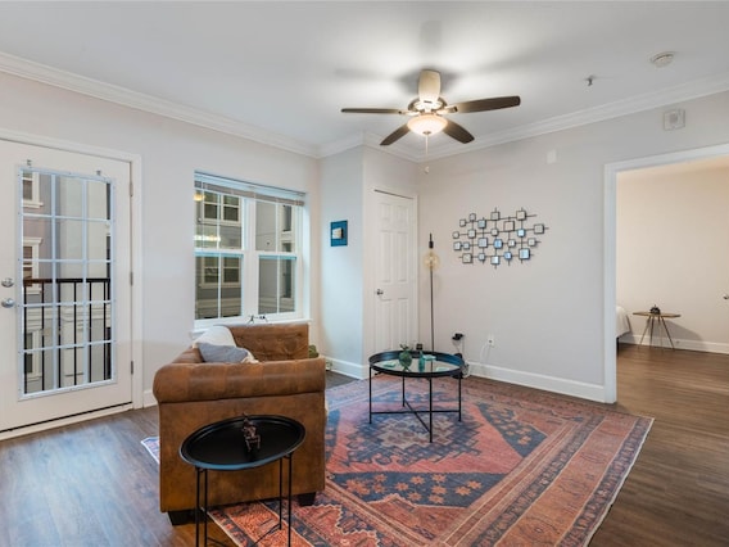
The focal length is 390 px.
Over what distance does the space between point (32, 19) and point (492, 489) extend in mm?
3887

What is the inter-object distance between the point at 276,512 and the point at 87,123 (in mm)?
3263

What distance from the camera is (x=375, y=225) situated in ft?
15.0

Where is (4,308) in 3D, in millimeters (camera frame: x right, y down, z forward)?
(-2596, 254, 2839)

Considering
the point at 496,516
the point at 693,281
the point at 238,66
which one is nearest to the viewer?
the point at 496,516

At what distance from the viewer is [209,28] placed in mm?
2491

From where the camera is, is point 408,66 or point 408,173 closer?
point 408,66

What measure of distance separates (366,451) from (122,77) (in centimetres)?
337

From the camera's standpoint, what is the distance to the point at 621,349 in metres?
5.85

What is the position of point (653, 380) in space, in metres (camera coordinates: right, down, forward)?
(3.14, 1.16, 4.22)

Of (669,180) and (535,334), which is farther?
(669,180)

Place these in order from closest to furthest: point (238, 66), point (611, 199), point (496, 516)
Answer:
point (496, 516) → point (238, 66) → point (611, 199)

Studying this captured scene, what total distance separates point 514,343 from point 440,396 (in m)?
1.10

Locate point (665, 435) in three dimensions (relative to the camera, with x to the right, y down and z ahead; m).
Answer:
(2.19, 1.18, 2.83)

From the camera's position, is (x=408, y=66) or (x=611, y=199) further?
(x=611, y=199)

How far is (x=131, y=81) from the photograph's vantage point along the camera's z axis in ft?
10.4

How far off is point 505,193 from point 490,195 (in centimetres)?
16

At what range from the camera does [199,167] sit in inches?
151

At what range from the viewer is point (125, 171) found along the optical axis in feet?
11.1

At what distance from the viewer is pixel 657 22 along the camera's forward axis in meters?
2.39

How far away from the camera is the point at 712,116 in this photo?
122 inches

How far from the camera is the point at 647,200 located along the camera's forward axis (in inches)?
241

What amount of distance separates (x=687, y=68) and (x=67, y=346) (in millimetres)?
5243
